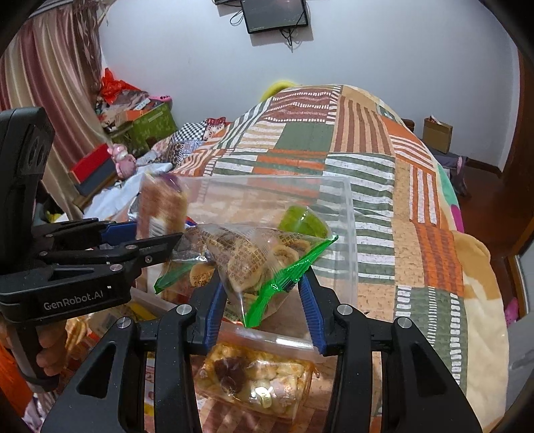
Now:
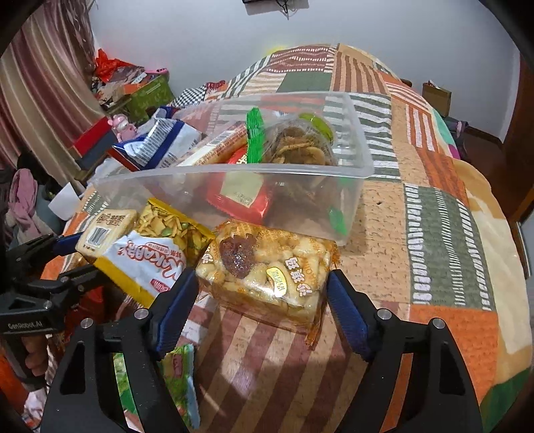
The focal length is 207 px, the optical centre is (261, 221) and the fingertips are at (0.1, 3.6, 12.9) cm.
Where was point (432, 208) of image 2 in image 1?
[421, 313]
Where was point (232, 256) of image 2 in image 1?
[226, 376]
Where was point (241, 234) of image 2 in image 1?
[231, 357]
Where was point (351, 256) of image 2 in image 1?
[327, 372]
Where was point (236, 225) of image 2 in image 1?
[226, 348]
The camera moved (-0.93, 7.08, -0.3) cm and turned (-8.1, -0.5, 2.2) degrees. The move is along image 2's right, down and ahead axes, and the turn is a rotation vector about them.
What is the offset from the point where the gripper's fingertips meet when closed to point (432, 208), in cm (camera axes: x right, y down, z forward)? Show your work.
Match in image 1: (421, 313)
Lens distortion: too large to triangulate
Depth: about 14.2 cm
Right of the camera: about 15.8 cm
Down from the camera: about -1.2 cm
From the fingertips = (right, down, depth) - fingertips = (15.8, -1.2, 14.2) - (0.1, 3.6, 12.9) = (15.7, -4.8, 1.3) cm
Between the fingers? no
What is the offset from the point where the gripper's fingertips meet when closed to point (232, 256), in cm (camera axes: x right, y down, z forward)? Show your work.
Match in image 1: (226, 376)
Lens distortion: too large to triangulate
Depth: about 11.4 cm
Right of the camera = (x - centre x) * depth / focal length = (232 - 261) * 11.4 / 207 = -1.6 cm
Down from the camera = (y - centre y) * depth / focal length = (256 - 221) * 11.4 / 207 = 1.9 cm
From the fingertips = (right, down, depth) - fingertips = (-1.6, 1.9, 11.4) - (0.1, 3.6, 12.9) = (-1.7, -1.7, -1.5) cm
Between the fingers? no
